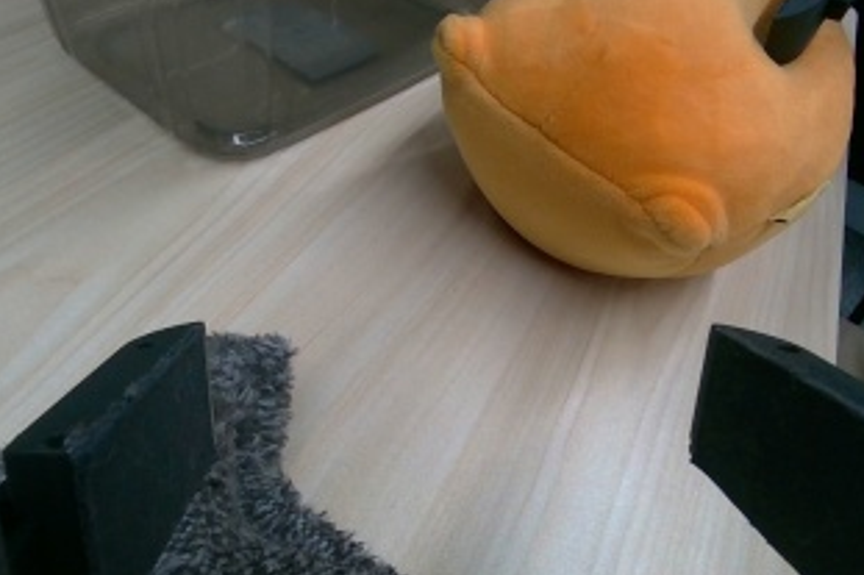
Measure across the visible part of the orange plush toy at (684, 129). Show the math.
Actual size ~ 12.5 cm
Edges: (451, 129), (851, 129)
Size in pixels = 851 - 451 = 400 px
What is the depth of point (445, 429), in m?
0.180
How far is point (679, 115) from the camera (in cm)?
16.6
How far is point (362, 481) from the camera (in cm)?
16.6
